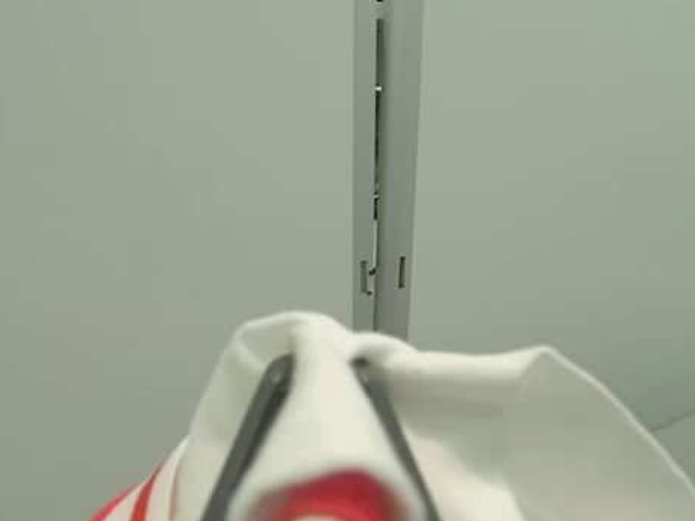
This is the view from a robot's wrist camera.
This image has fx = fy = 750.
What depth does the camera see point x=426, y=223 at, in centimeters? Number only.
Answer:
82.2
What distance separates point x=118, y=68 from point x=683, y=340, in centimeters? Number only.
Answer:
100.9
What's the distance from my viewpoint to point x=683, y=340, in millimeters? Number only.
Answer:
1227
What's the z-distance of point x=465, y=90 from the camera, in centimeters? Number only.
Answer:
82.0
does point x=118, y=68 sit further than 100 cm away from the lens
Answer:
No.
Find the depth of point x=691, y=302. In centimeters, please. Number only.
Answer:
121.9
